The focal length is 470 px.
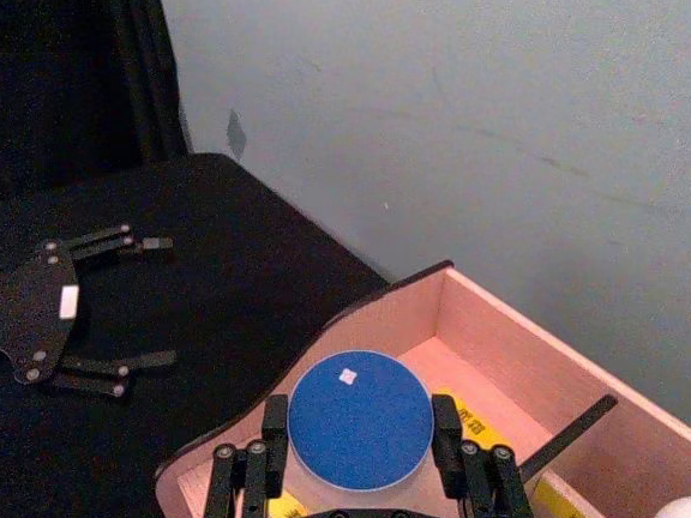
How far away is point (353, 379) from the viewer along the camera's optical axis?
0.16m

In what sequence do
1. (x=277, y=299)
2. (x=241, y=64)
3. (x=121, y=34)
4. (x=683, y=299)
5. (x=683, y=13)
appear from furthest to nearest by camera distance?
1. (x=121, y=34)
2. (x=241, y=64)
3. (x=277, y=299)
4. (x=683, y=299)
5. (x=683, y=13)

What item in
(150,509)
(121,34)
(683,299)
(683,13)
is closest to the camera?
(683,13)

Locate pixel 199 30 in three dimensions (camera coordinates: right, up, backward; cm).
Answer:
(-20.7, 32.5, -66.6)

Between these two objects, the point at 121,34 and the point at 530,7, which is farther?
the point at 121,34

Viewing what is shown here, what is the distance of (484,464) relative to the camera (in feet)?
0.44

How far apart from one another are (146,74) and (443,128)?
61.1 centimetres

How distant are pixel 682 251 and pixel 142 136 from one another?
802 mm

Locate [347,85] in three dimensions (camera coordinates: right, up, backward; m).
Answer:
(0.002, 0.161, -0.441)

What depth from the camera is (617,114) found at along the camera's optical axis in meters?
0.26

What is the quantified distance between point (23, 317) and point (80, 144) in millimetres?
612

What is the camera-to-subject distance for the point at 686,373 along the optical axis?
27.7 centimetres

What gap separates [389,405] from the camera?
0.510 ft

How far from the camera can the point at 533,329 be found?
23.6 centimetres

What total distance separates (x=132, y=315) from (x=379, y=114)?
0.30 m

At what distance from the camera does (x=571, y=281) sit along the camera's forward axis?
31.9 cm

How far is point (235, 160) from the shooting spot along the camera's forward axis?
73.6cm

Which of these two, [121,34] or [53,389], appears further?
[121,34]

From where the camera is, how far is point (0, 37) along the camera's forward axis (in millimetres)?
632

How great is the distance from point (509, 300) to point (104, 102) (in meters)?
0.70

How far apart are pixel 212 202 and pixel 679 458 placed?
55.7cm

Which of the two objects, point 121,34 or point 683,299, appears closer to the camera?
point 683,299

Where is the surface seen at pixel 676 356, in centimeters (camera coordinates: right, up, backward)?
(19.5, -5.8, -27.9)
